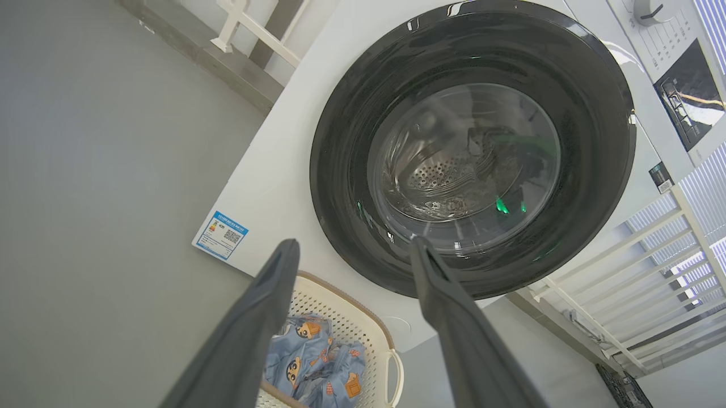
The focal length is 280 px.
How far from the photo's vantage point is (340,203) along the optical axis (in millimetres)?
439

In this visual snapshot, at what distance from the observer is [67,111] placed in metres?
0.56

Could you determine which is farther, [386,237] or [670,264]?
[670,264]

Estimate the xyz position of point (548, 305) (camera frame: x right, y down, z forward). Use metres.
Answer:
(1.178, 0.667, 1.750)

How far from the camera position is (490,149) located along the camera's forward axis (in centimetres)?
44.7

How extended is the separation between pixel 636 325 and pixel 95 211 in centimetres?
276.6

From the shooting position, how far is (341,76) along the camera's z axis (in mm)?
367

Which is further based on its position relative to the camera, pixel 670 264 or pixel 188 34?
pixel 670 264

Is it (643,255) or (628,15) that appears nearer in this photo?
(628,15)

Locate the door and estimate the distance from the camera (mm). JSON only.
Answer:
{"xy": [352, 114], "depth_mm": 368}

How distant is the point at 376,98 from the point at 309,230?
258 millimetres

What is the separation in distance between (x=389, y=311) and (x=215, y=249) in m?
0.39

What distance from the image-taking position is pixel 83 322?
370 millimetres

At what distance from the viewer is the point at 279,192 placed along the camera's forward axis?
46.0 cm

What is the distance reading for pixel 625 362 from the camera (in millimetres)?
1919

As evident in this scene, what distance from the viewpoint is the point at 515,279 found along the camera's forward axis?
497 mm

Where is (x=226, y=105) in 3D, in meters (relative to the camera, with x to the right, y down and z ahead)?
(-0.491, -0.341, 0.984)

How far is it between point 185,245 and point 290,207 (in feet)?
0.84
